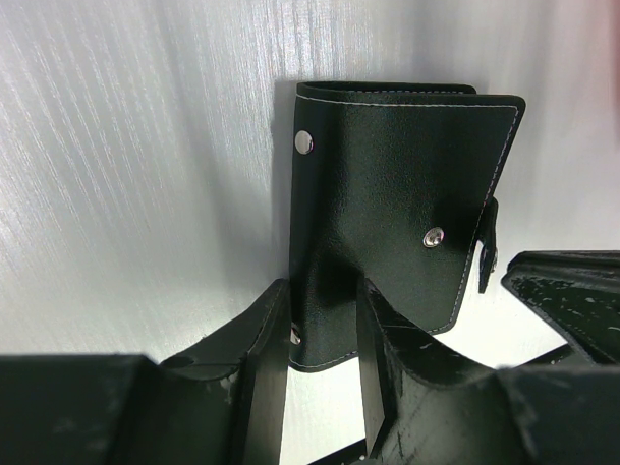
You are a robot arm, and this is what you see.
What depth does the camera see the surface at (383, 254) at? 0.143 metres
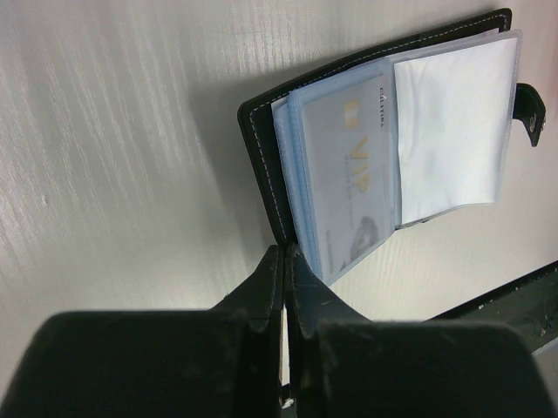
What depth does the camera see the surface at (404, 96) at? 0.150 metres
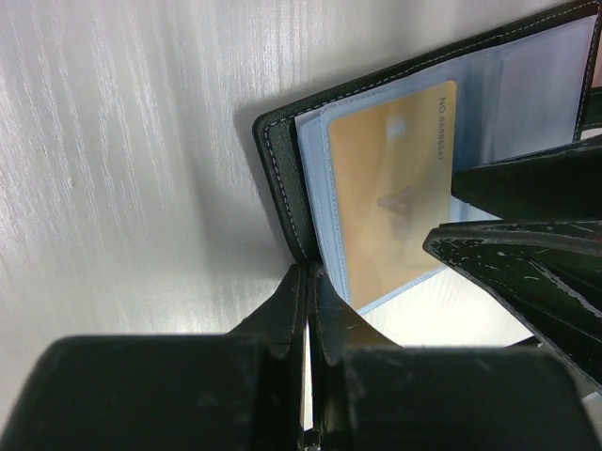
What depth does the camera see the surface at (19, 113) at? 0.091 metres
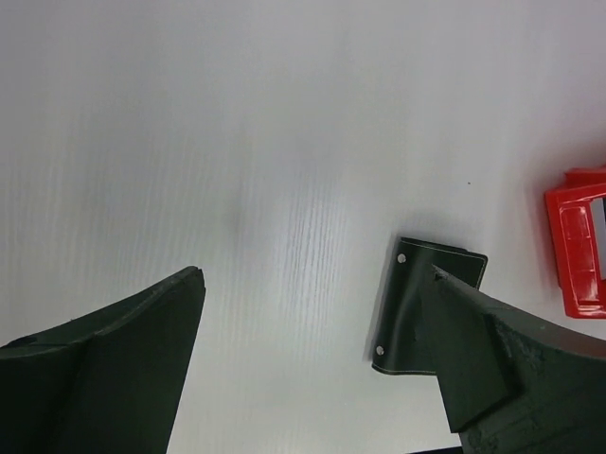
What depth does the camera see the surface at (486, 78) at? 0.300 metres
